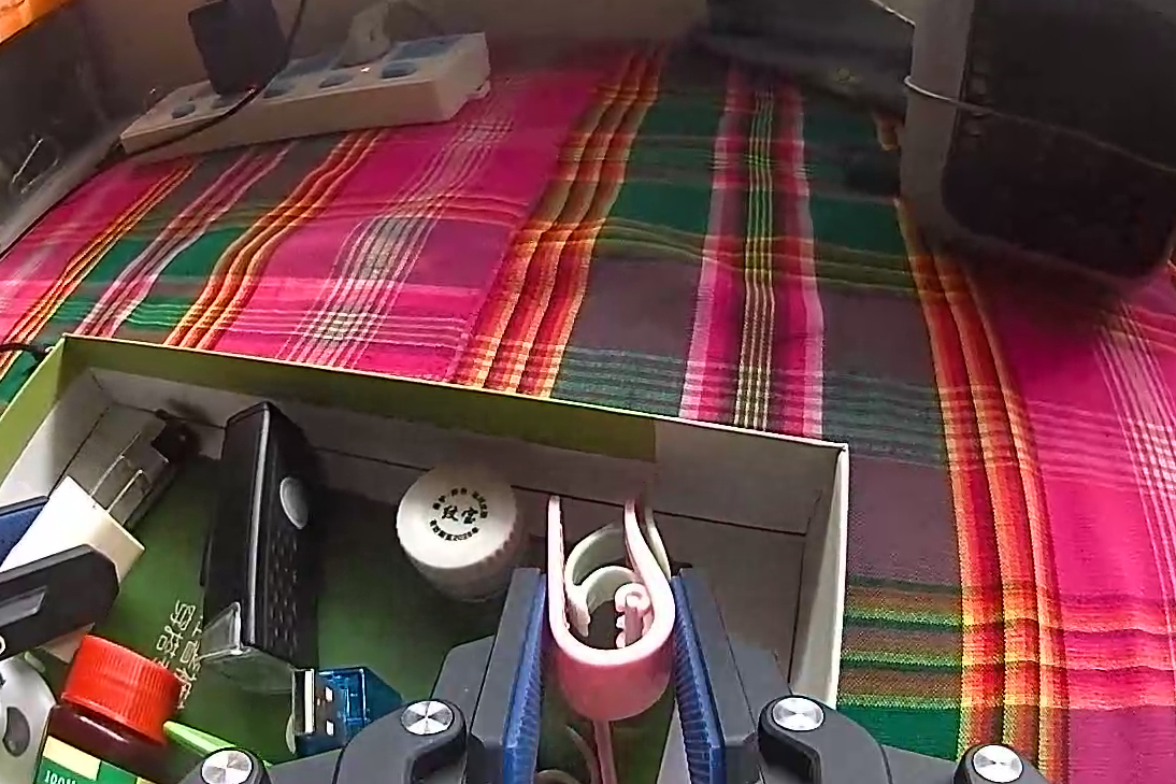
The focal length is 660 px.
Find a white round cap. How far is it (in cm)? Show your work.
Location: (459, 529)
Opposite edges: (459, 465), (459, 597)
Apparent size = 597 - 465 = 132 px
Actual size ≈ 2.8 cm
Depth = focal length * actual size / apparent size = 660 * 2.8 / 132 = 14.0 cm
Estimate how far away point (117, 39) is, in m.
0.381
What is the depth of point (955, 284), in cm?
20.5
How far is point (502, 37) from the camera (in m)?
0.369
